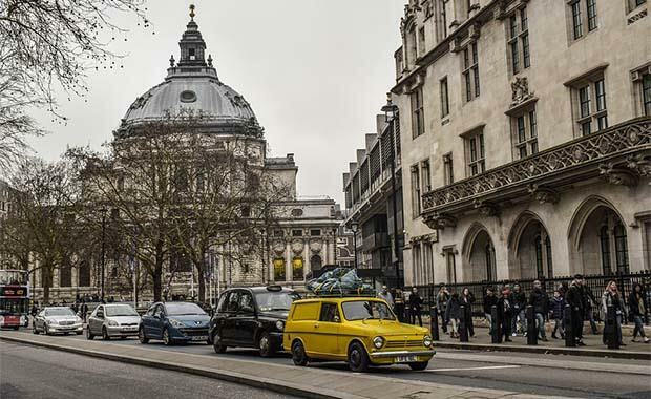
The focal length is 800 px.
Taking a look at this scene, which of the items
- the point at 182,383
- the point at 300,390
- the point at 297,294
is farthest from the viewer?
the point at 297,294

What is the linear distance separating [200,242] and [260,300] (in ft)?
110

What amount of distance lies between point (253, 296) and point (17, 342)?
693 inches

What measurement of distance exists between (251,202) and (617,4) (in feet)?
111

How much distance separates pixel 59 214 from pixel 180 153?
19.5m

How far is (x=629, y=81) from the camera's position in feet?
87.6

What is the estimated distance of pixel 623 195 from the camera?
26.8 meters

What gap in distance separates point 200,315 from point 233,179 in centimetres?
3006

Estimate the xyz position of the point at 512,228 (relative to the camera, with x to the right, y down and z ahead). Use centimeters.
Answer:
(798, 123, 3409)

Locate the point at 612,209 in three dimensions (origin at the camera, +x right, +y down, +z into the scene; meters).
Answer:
(10.02, 0.35, 27.95)

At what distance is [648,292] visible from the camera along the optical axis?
22703 millimetres

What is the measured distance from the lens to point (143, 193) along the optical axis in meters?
57.2

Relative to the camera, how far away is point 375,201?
6425 cm

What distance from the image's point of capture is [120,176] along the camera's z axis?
5734cm

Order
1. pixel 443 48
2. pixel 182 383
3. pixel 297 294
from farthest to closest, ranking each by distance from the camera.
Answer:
pixel 443 48 > pixel 297 294 > pixel 182 383

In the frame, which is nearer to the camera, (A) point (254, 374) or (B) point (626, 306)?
(A) point (254, 374)

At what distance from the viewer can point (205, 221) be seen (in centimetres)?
5503

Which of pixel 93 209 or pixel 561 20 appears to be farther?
pixel 93 209

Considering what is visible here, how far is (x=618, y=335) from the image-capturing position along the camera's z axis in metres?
20.2

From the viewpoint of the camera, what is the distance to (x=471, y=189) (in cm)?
3572

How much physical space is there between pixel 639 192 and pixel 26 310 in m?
44.8

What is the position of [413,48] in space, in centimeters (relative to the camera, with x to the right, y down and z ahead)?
(498, -855, 4547)
